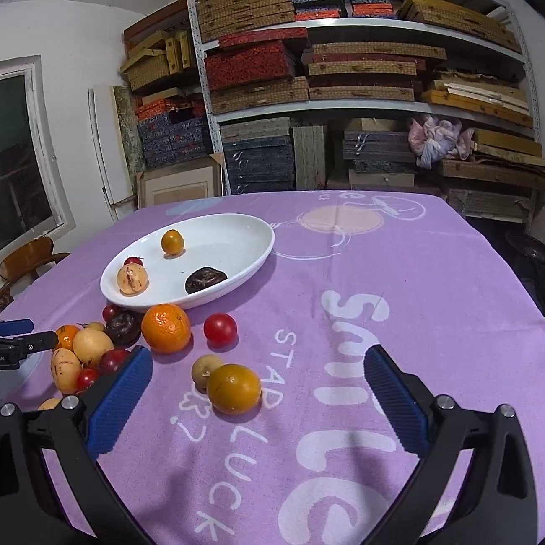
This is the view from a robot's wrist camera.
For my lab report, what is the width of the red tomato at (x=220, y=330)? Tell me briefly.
The width of the red tomato at (x=220, y=330) is 3.0cm.
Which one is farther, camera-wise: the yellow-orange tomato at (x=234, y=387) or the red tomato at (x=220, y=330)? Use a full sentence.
Of the yellow-orange tomato at (x=234, y=387) and the red tomato at (x=220, y=330), the camera is farther from the red tomato.
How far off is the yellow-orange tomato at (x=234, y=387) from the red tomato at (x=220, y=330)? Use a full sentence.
distance from the red tomato at (x=220, y=330) to the yellow-orange tomato at (x=234, y=387) is roughly 7.1cm
